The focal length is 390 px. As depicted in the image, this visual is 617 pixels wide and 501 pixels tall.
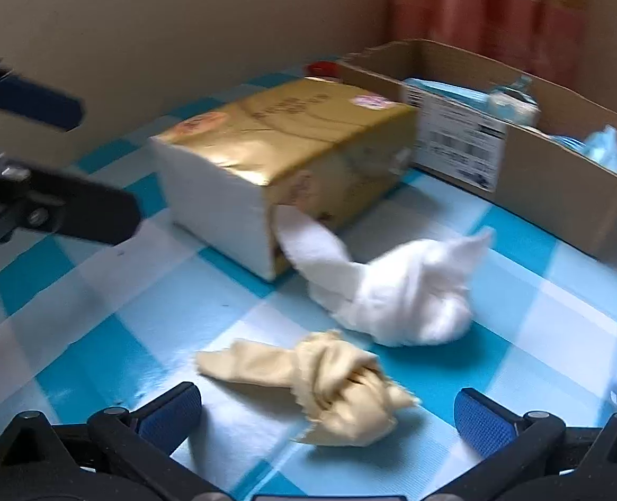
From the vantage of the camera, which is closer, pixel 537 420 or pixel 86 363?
pixel 537 420

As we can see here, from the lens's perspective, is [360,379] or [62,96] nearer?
[360,379]

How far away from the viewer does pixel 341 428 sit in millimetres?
112

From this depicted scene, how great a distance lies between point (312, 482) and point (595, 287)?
0.661ft

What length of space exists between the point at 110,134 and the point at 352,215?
281 millimetres

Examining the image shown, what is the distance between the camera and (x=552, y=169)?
0.687 ft

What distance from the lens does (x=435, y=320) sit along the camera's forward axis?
154 mm

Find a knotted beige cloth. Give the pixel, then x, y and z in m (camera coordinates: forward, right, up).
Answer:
[338,390], at (0.120, 0.009, -0.044)

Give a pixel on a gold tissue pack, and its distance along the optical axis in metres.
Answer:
(290, 157), 0.177 metres

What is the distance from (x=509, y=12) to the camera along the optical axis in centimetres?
47.8

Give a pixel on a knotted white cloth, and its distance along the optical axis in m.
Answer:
(407,295), 0.154 m

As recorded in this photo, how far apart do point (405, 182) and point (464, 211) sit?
4.8 centimetres

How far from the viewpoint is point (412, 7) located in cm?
55.5

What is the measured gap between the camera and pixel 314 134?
19.4 centimetres

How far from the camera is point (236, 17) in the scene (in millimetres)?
404

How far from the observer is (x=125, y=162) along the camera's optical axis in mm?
318

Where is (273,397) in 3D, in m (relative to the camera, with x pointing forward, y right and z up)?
(0.152, -0.015, -0.059)

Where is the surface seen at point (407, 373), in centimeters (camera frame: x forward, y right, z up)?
(15.9, 4.2, -5.2)

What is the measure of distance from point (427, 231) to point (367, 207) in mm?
42

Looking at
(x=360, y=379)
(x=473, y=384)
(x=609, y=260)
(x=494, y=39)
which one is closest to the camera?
(x=360, y=379)
